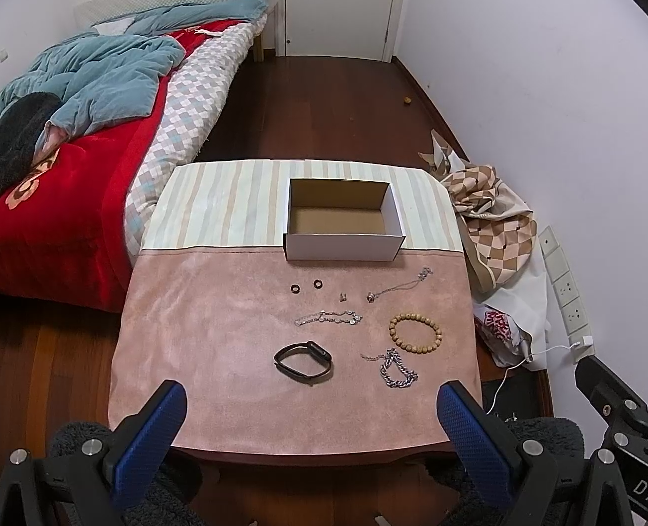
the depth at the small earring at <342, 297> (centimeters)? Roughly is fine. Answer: The depth is 45 cm.
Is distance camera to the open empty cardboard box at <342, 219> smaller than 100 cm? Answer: Yes
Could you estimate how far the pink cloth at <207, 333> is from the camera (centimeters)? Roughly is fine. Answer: 41 cm.
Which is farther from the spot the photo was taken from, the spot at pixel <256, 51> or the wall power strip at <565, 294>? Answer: The spot at pixel <256, 51> lies farther out.
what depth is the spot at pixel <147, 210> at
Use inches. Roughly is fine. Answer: Estimated at 21 in.
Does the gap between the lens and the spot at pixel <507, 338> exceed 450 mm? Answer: Yes
